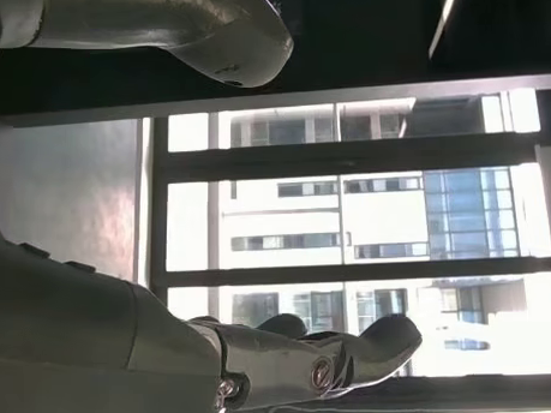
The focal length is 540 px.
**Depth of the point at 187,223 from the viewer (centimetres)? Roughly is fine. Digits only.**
264

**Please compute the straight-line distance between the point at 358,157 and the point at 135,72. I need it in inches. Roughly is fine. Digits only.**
86

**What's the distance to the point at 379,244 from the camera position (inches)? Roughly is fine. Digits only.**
104

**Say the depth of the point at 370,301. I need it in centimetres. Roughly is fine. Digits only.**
261

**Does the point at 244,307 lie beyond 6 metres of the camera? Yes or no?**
No.

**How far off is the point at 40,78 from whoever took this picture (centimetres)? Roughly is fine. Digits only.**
47

